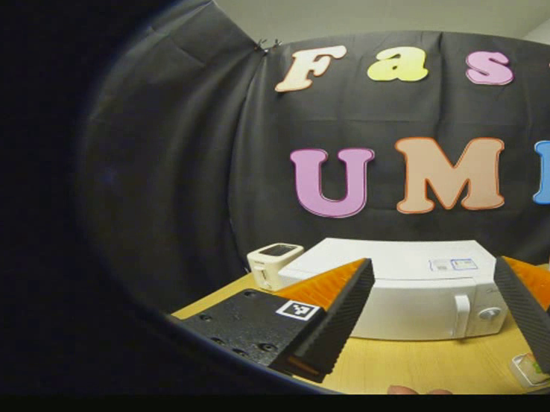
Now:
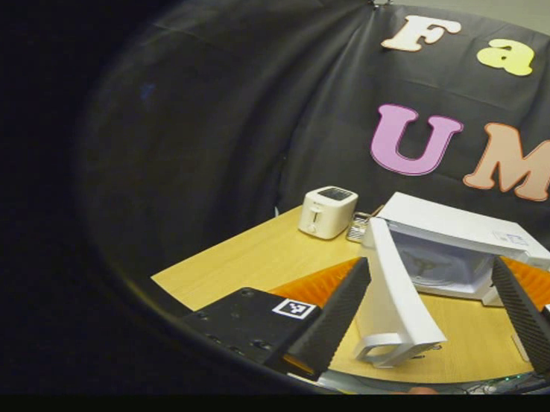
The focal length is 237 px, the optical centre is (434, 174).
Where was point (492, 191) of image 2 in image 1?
[436, 211]
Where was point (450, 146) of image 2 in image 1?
[369, 176]
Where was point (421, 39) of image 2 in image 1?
[310, 73]
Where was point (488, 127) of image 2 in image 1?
[399, 145]
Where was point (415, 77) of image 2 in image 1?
[312, 114]
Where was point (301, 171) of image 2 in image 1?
[248, 233]
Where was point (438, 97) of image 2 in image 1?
[341, 129]
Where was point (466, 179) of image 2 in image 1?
[400, 206]
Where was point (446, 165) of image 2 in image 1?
[373, 197]
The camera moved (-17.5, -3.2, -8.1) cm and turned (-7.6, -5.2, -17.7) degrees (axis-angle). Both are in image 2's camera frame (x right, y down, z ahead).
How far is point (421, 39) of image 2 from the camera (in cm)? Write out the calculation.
In image 1: (310, 73)
Lens distortion: too large to triangulate
Depth ≈ 76.9 cm
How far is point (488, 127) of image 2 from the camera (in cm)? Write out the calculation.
In image 1: (399, 145)
Lens distortion: too large to triangulate
Depth ≈ 81.1 cm
